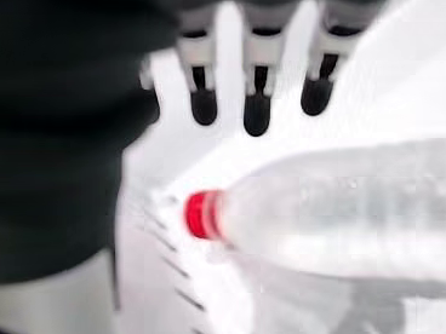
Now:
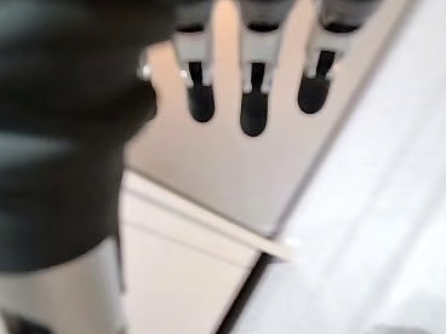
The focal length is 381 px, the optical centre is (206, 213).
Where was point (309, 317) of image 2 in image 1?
out of view
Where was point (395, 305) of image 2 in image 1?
out of view
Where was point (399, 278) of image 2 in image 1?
out of view
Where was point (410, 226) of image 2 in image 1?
out of view
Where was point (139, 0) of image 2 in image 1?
on the gripper
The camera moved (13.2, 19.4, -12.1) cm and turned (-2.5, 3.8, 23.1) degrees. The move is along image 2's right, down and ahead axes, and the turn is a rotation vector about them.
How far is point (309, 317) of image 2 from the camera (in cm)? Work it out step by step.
Match in image 1: out of view, so can't triangulate
Depth by eye ≈ 67.9 cm
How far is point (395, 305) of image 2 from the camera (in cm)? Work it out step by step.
Match in image 1: out of view, so can't triangulate
Depth by eye ≈ 60.6 cm
